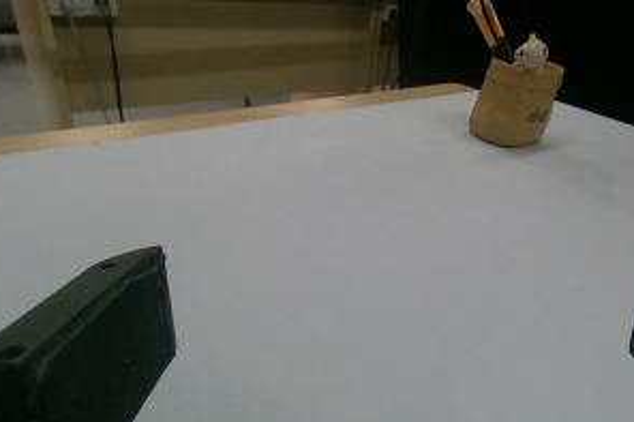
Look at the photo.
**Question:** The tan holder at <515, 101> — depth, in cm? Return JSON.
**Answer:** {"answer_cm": 45.3}

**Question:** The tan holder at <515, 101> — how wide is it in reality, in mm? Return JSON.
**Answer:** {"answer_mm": 71}

